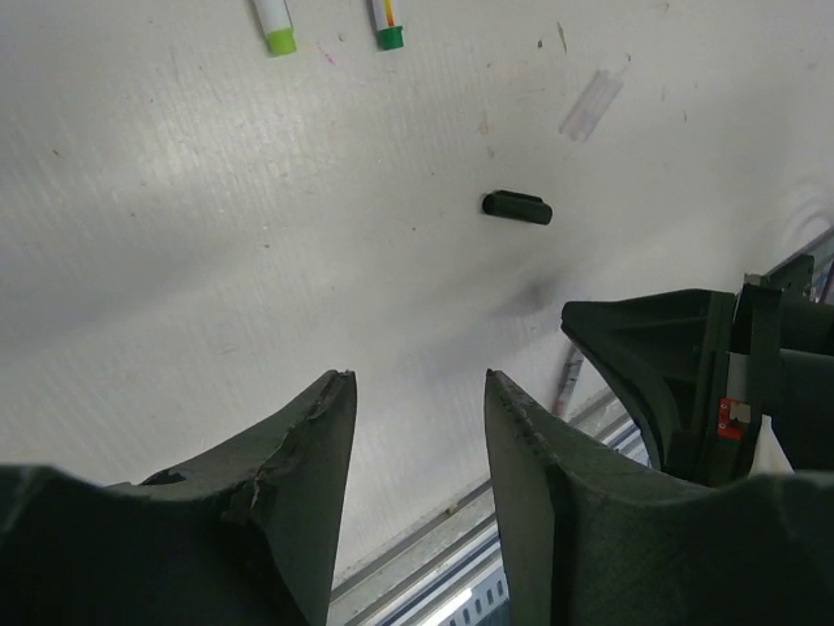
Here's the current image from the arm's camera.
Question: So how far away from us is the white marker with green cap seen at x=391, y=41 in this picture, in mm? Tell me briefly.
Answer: 207 mm.

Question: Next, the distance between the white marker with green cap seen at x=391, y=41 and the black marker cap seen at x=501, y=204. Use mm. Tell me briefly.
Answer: approx 94 mm

